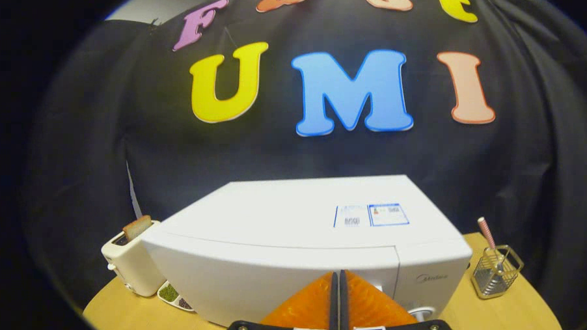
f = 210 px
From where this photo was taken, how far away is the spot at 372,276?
14.3 centimeters

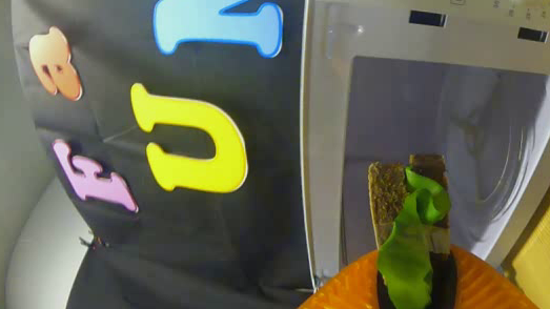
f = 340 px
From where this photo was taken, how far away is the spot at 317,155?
23.1 centimeters

